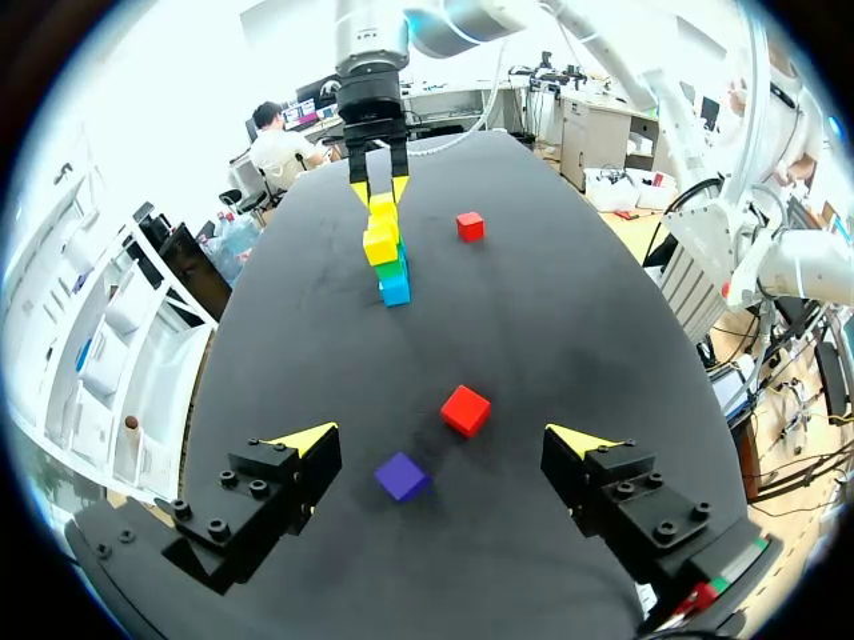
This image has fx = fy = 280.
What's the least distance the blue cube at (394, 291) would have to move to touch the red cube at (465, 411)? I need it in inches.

5.4 inches

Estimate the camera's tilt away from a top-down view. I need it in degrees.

39°

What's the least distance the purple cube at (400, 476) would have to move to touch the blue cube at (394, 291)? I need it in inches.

7.2 inches

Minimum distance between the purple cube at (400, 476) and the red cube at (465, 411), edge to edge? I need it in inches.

1.7 inches

